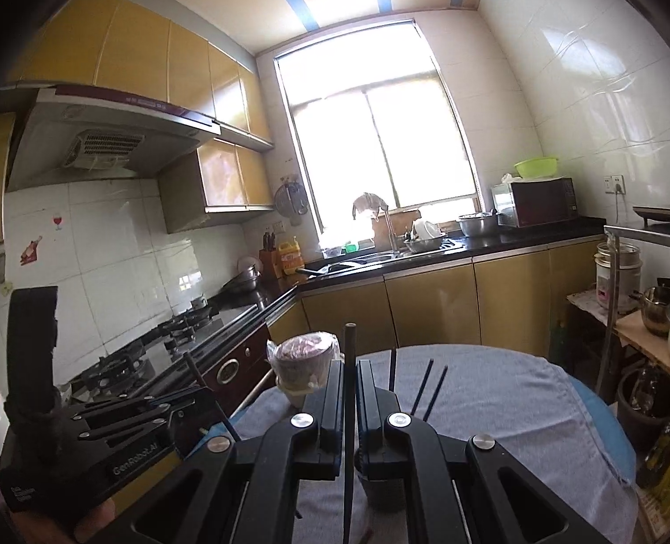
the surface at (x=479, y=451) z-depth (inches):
2.2
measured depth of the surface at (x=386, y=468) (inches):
2.4
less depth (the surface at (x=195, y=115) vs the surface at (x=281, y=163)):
surface at (x=195, y=115)
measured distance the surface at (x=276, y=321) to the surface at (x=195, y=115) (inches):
36.8
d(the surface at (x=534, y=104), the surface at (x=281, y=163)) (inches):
73.0
